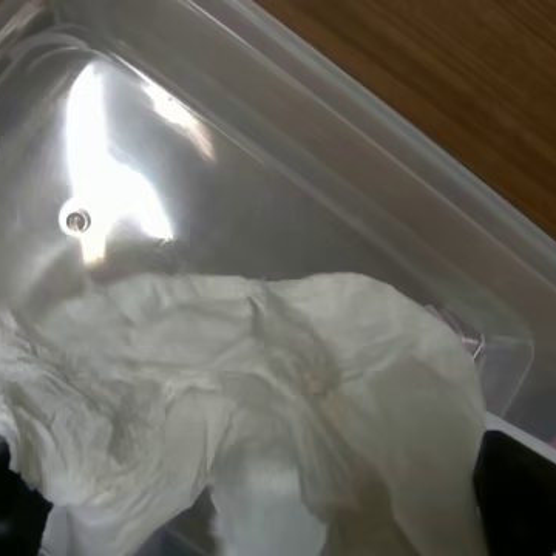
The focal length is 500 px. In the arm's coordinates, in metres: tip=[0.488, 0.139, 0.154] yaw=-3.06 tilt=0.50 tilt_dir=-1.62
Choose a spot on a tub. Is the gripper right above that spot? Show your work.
Tub: pixel (235, 141)
Where the gripper would land: (259, 448)
Gap right in the image ≈ -0.004 m
Gap up in the image ≈ 0.112 m
Image right, in the arm's axes = (cos(yaw), sin(yaw)) = (cos(-3.06), sin(-3.06)) = (-0.997, -0.082)
Image up, in the arm's axes = (-sin(yaw), cos(yaw)) = (0.082, -0.997)
Move = gap right · image right + gap up · image up = -0.004 · (-0.997, -0.082) + 0.112 · (0.082, -0.997) = (0.013, -0.111) m
Goal = tip + move = (0.488, 0.139) + (0.013, -0.111) = (0.501, 0.028) m
Length of the move = √(0.013² + (-0.111)²) = 0.112 m
Lined up (within 0.02 m)? 0.112 ≥ 0.02, so no
